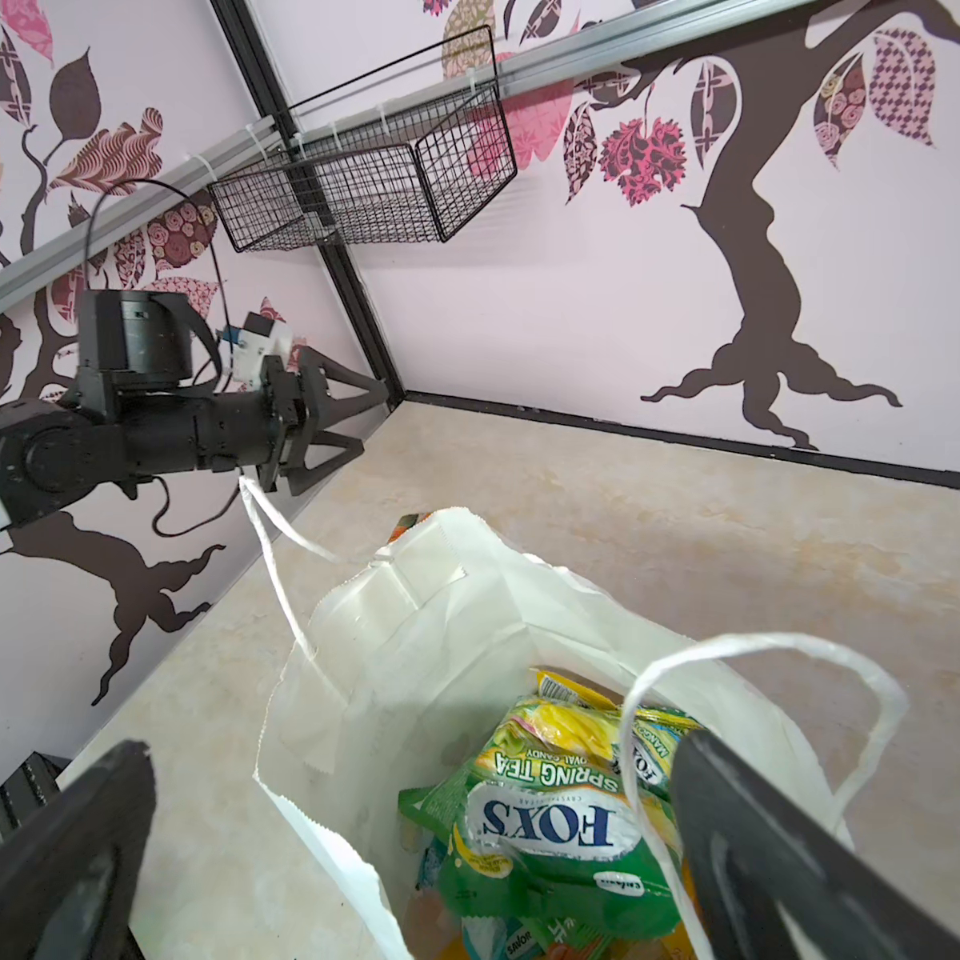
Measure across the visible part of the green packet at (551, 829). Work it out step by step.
Real size ≈ 10.1 cm
Endpoints: (445, 861), (627, 807)
Size in pixels = √((627 − 445)² + (861 − 807)²) = 190 px
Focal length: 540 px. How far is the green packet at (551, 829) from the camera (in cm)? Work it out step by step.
Distance from the camera = focal length × real size ÷ size in pixels = 540 × 10.1 ÷ 190 = 28.7 cm
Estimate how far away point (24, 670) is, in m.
0.67
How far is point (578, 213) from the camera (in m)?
0.62
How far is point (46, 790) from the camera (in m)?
0.63
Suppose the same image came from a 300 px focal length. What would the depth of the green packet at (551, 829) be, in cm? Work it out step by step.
Distance from the camera = focal length × real size ÷ size in pixels = 300 × 10.1 ÷ 190 = 15.9 cm
